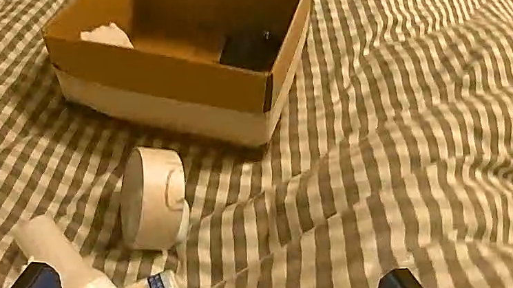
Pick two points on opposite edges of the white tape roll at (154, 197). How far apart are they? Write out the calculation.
Real span ≈ 7.3 cm
Opposite edges: (154, 148), (154, 251)
Apparent span = 251 − 148 = 103 px
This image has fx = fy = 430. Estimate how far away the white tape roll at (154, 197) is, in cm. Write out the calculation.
Depth = focal length × real span / apparent span = 430 × 7.3 / 103 = 30.5 cm
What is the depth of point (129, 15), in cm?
48.6
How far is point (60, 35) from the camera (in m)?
0.372
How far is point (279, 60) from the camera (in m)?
0.325
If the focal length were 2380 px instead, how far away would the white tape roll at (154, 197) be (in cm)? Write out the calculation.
Depth = focal length × real span / apparent span = 2380 × 7.3 / 103 = 168.7 cm
